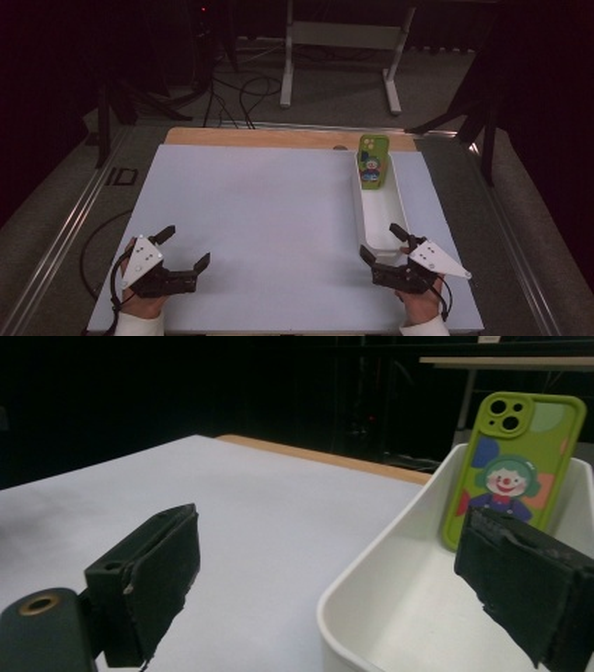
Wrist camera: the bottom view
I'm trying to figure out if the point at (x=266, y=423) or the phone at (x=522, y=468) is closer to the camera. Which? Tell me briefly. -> Going with the phone at (x=522, y=468).
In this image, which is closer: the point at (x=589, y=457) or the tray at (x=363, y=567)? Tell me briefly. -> The closer one is the tray at (x=363, y=567).
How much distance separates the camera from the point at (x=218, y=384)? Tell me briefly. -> Approximately 151 cm.
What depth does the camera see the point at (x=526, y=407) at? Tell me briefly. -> Maybe 27 cm.
